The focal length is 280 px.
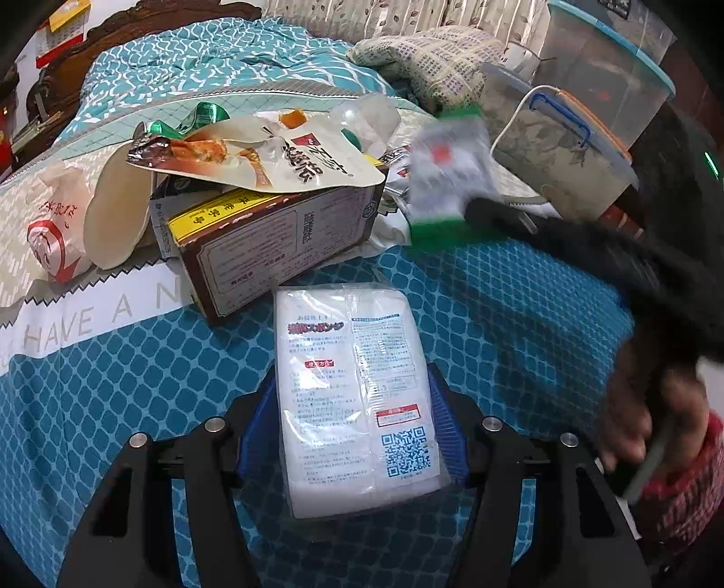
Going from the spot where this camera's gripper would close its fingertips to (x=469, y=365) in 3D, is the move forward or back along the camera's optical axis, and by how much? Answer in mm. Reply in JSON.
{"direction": "forward", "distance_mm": 24}

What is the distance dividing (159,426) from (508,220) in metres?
0.196

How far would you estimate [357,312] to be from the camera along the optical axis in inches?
4.10

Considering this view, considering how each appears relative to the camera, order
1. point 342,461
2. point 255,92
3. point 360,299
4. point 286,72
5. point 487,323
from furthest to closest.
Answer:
point 286,72
point 255,92
point 487,323
point 360,299
point 342,461

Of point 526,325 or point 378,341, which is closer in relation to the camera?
point 378,341

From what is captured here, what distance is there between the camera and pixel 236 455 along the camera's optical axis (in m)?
0.062

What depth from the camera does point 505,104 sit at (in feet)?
1.469

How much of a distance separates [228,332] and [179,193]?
0.078 meters

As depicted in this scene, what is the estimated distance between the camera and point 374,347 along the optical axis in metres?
0.098

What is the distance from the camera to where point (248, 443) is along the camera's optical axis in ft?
0.219

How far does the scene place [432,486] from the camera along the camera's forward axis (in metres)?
0.079

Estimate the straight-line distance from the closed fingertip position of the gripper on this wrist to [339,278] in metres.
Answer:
0.062

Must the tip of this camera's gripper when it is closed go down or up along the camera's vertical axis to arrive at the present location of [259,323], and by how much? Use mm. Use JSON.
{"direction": "up", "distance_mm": 24}

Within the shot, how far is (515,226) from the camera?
0.378 ft

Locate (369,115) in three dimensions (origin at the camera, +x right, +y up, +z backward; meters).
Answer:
(0.013, 0.169, -0.208)

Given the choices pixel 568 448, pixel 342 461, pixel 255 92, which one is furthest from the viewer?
pixel 255 92

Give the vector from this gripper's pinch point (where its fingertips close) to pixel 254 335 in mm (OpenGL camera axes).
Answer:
(-51, 18, -5)

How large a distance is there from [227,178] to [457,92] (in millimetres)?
692

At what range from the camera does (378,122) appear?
0.712 feet

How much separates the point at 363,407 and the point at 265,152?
0.413 feet

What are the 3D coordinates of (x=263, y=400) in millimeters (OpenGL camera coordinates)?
(-30, -32, -85)

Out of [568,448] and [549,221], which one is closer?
[568,448]

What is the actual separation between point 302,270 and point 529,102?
61.6cm

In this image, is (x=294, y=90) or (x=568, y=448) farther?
(x=294, y=90)

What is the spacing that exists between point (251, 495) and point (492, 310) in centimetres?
18.9

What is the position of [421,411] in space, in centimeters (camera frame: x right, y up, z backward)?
(2.3, -3.8, -9.1)

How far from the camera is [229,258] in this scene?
108 mm
